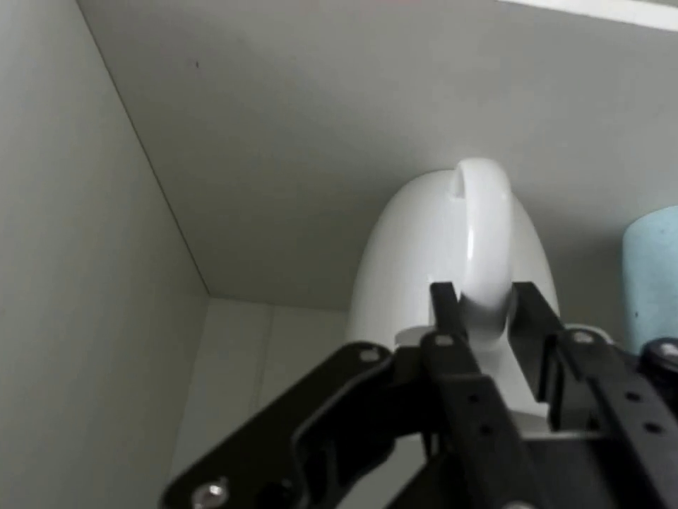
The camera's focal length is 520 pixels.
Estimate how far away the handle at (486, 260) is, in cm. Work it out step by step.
Actual span ≈ 6.5 cm
Opposite edges: (478, 158), (494, 345)
Span in pixels = √((494 − 478)² + (345 − 158)²) = 188 px
Depth = focal length × actual span / span in pixels = 520 × 6.5 / 188 = 18.0 cm
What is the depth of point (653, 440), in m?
0.085
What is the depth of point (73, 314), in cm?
19.0
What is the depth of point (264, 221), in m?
0.286
